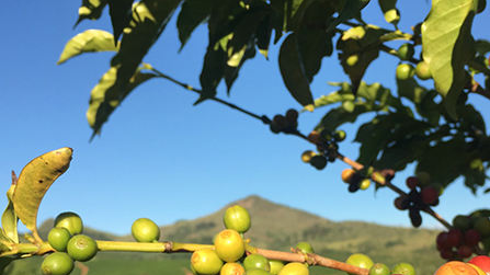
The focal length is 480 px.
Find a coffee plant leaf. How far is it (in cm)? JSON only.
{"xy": [38, 185], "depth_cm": 17.4}
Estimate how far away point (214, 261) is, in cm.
18.0
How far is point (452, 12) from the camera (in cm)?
20.4
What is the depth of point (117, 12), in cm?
23.0
